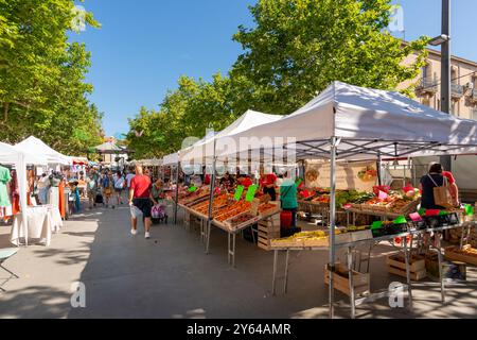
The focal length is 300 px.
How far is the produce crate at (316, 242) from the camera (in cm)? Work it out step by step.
Opposite edges: (304, 242), (328, 242)
Actual span: about 32.9 cm
Apparent span = 328 - 304 = 24 px
Distance = focal length * actual span / apparent span = 300 * 32.9 / 24 = 411.2 cm
